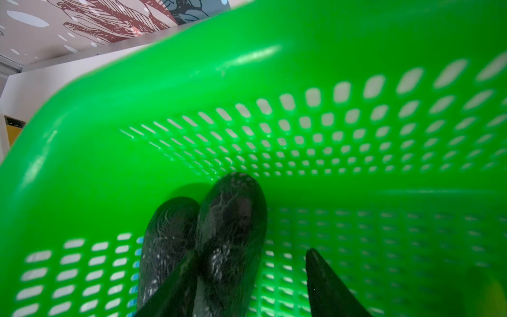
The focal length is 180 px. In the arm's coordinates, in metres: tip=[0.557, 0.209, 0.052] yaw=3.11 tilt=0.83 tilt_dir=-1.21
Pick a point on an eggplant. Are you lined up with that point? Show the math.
Eggplant: at (233, 214)
Going straight down, the gripper lands at: (253, 258)
Gap right in the image ≈ -0.002 m
Gap up in the image ≈ 0.021 m
Image right, in the arm's axes = (cos(yaw), sin(yaw)) = (cos(3.11), sin(3.11)) = (-1.000, 0.032)
Image up, in the arm's axes = (-sin(yaw), cos(yaw)) = (-0.032, -1.000)
Move = gap right × image right + gap up × image up = -0.002 × (-1.000, 0.032) + 0.021 × (-0.032, -1.000) = (0.001, -0.021) m
Target = tip + move = (0.557, 0.209) + (0.001, -0.021) = (0.558, 0.188) m
Length of the move = √(0.001² + (-0.021)²) = 0.021 m
Lined up (within 0.02 m)? 0.021 ≥ 0.02, so no
